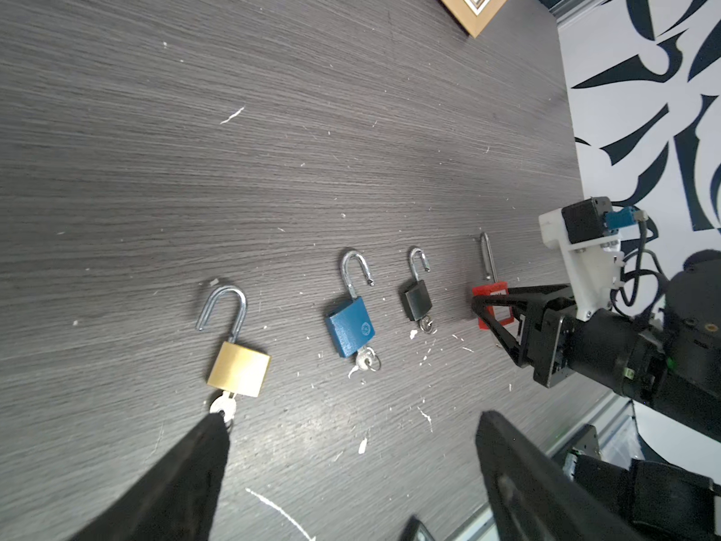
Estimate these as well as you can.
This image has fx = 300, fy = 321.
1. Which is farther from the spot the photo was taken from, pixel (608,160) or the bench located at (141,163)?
pixel (608,160)
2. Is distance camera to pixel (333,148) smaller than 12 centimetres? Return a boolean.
false
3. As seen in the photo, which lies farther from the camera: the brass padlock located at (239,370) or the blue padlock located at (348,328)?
the blue padlock
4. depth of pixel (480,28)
40.2 centimetres
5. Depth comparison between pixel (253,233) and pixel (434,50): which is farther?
pixel (434,50)
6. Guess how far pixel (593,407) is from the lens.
54.3 centimetres
